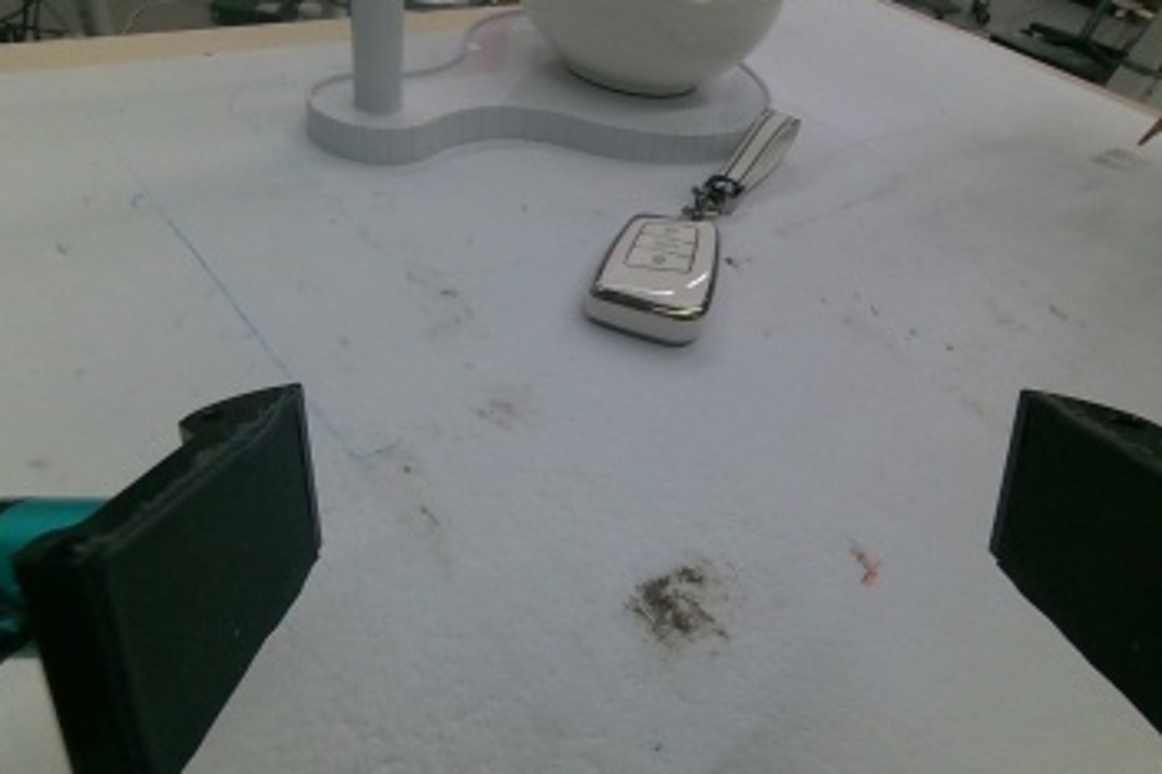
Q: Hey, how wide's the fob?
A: roughly 37 mm
